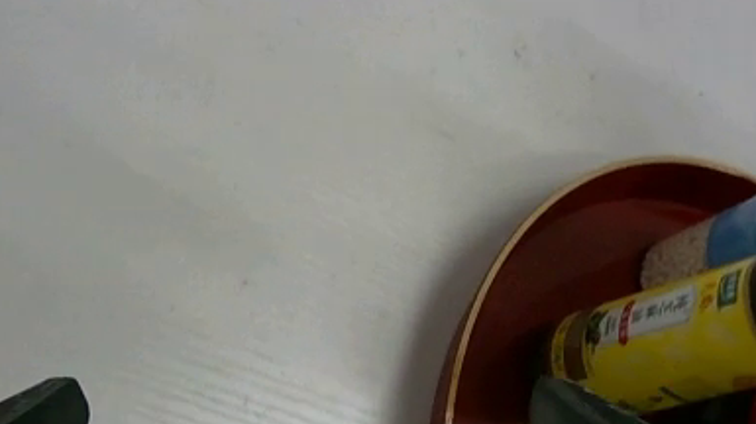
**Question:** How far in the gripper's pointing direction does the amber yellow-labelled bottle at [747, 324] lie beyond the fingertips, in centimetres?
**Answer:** 5.2

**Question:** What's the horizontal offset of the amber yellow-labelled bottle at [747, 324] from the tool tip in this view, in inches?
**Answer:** right by 4.8

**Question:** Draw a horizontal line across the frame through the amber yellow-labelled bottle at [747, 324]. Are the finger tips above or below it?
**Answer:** below

